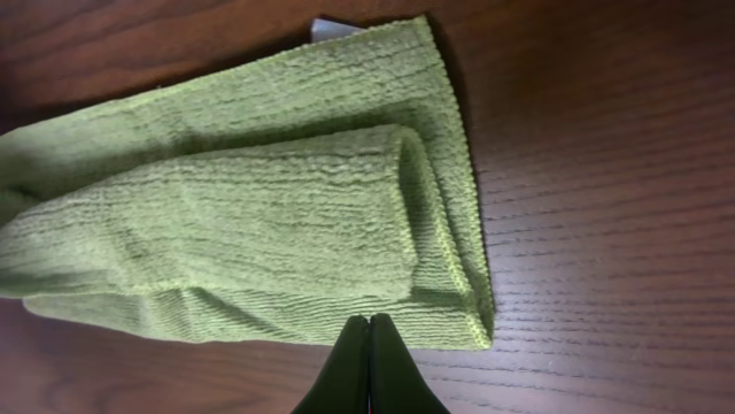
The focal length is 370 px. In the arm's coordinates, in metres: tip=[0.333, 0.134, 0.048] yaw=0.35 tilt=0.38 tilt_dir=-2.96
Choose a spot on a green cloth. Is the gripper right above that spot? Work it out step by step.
Green cloth: pixel (250, 194)
Going straight down, the gripper lands at: (404, 272)
Error right in the image ≈ -0.057 m
Error up in the image ≈ 0.021 m
Image right, in the arm's axes = (cos(yaw), sin(yaw)) = (cos(0.35), sin(0.35)) = (0.939, 0.343)
Image up, in the arm's axes = (-sin(yaw), cos(yaw)) = (-0.343, 0.939)
Move = error right × image right + error up × image up = -0.057 × (0.939, 0.343) + 0.021 × (-0.343, 0.939) = (-0.061, 0.000) m
Target = tip + move = (0.333, 0.134) + (-0.061, 0.000) = (0.272, 0.134) m
Length of the move = √((-0.061)² + 0.000²) = 0.061 m
Lined up (within 0.02 m)? 0.061 ≥ 0.02, so no
